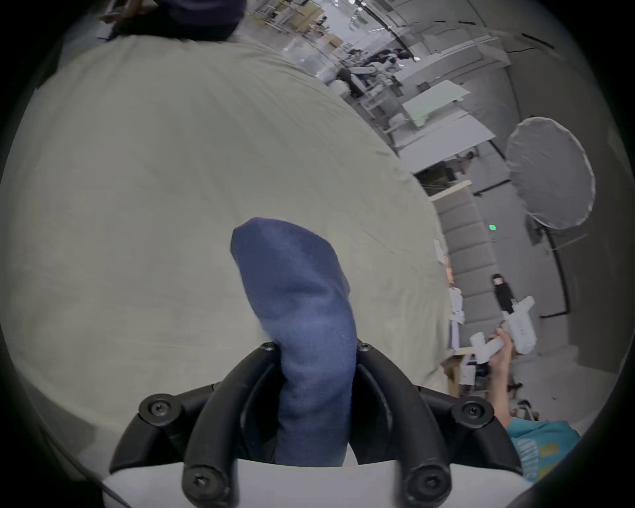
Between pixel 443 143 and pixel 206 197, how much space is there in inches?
140.53

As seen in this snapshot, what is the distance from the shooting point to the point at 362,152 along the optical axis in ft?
1.808

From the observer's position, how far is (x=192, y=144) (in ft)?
0.595

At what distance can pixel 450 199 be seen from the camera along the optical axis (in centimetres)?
119.1

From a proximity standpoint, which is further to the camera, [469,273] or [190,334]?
[469,273]

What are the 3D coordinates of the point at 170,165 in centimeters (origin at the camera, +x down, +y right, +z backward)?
(-10.4, -17.0, -15.8)

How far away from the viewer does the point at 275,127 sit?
0.299m

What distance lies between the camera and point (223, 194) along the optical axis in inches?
7.83

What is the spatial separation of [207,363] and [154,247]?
0.121 metres

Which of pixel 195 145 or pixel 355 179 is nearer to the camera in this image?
pixel 195 145

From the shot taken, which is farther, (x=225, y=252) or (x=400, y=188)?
(x=400, y=188)

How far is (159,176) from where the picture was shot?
0.146 m

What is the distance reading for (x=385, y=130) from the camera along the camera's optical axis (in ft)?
11.212

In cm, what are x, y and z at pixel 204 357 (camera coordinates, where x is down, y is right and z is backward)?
(9.5, -10.6, -13.8)

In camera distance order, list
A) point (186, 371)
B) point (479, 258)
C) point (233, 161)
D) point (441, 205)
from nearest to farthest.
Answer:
point (186, 371)
point (233, 161)
point (479, 258)
point (441, 205)

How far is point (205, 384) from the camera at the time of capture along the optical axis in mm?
128

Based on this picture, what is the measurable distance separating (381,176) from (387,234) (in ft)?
0.845

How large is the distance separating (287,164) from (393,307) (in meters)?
0.355

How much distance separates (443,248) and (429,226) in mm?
239

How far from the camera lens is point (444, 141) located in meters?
2.297

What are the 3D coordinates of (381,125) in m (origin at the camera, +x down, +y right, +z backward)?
(-2.935, 1.450, -3.461)

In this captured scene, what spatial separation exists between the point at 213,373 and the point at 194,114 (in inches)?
13.19

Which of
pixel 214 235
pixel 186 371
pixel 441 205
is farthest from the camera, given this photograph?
pixel 441 205
